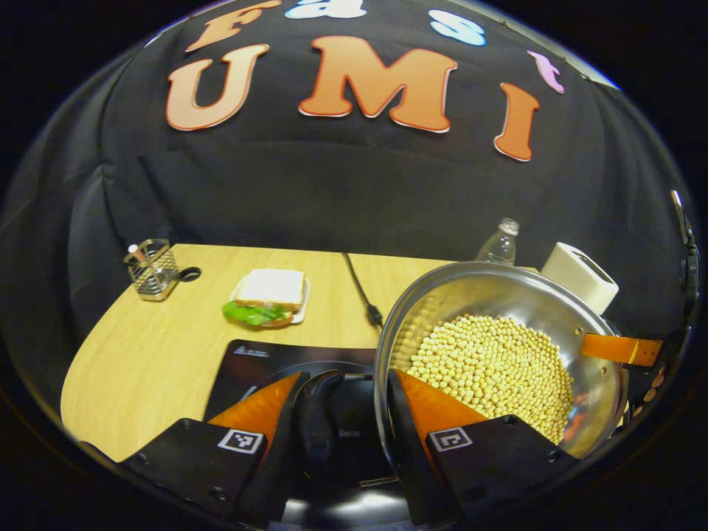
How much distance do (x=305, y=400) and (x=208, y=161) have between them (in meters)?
0.55

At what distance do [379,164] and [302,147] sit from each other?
0.523 feet

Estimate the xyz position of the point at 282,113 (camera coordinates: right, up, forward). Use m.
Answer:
(-0.129, 0.328, 0.343)

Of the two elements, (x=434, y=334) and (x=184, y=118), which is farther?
(x=184, y=118)

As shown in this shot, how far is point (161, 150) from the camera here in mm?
343

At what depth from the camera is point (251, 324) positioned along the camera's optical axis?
29.5 cm

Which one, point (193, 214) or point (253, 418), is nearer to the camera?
point (253, 418)

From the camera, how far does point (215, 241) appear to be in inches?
22.44

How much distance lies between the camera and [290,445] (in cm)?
6.3

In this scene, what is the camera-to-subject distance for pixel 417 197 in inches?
19.46

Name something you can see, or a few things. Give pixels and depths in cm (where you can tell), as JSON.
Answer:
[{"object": "glossy black induction cooktop", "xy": [269, 361]}, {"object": "round stainless-steel pot", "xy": [498, 346], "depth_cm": 19.5}, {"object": "black cable", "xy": [375, 316]}, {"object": "black curved side handle", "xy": [317, 428], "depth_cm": 8.5}, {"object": "wire-mesh holder", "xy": [151, 259]}]

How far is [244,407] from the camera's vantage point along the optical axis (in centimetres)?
8.4

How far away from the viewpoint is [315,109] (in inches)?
13.75

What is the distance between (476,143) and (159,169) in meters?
0.75

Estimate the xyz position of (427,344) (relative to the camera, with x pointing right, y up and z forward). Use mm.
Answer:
(67, -81, 196)

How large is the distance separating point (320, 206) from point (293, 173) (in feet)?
0.36

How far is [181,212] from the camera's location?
1.661 ft
